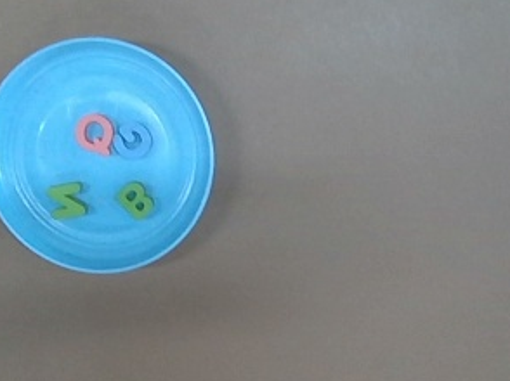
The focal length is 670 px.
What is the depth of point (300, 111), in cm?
56.9
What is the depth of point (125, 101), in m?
0.571
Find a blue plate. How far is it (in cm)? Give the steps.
Location: (98, 151)
Edges: (98, 38), (98, 272)
Size in pixels = 272 - 38 = 234 px
Real size ≈ 19.7 cm
Depth = focal length * real size / size in pixels = 670 * 19.7 / 234 = 56.4 cm
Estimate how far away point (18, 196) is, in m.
0.584
